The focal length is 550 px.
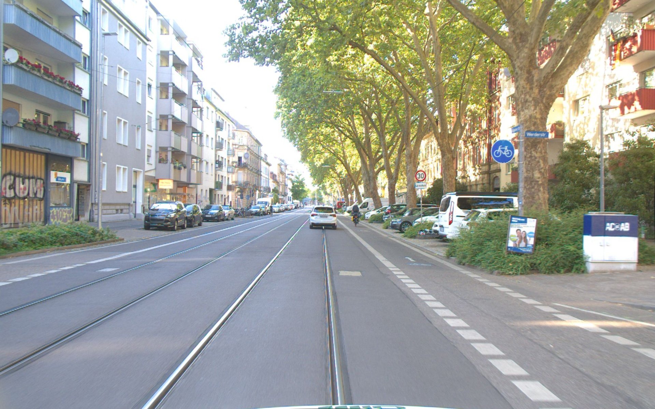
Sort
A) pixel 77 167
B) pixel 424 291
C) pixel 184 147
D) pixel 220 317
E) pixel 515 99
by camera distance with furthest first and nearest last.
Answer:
1. pixel 184 147
2. pixel 77 167
3. pixel 515 99
4. pixel 424 291
5. pixel 220 317

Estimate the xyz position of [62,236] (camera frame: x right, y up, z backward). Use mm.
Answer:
(-9561, -1200, -19468)

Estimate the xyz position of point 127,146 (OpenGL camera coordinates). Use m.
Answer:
(-15.60, 3.97, -41.75)

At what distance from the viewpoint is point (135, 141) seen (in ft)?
143

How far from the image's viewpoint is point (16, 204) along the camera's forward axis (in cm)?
2719

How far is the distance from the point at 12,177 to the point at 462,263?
22493 mm

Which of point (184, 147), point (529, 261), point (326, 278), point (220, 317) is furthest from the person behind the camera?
point (184, 147)

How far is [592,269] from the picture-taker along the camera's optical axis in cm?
1315

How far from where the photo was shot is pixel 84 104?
3547 cm

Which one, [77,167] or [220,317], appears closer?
[220,317]

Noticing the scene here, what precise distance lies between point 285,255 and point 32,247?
808 cm

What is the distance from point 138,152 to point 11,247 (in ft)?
97.2

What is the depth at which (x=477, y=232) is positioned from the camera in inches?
610

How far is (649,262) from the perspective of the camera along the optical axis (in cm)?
1453

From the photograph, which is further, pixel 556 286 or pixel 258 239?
pixel 258 239

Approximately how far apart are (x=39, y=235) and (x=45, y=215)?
1368 centimetres

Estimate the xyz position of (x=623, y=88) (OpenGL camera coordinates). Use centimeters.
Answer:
(1654, 615, -3140)

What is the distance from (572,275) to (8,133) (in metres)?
24.9

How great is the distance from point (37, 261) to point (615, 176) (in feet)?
76.7

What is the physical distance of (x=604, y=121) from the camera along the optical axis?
33502 millimetres

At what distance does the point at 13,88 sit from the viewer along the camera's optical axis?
26.3 metres

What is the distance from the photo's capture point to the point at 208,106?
72.1 meters

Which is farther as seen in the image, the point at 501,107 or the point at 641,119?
the point at 501,107
